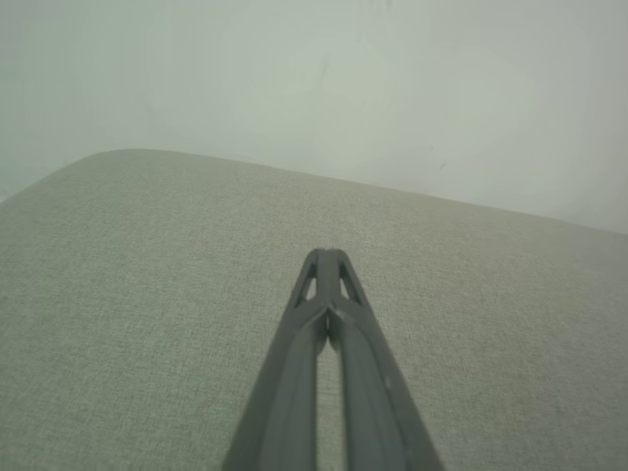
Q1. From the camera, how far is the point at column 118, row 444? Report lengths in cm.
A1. 15.3cm

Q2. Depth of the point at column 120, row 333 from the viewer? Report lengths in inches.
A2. 7.9in

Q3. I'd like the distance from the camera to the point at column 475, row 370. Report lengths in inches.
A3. 8.5in

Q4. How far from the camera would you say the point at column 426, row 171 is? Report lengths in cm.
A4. 65.6cm

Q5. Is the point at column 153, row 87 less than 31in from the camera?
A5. yes

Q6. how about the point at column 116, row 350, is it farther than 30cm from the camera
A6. no

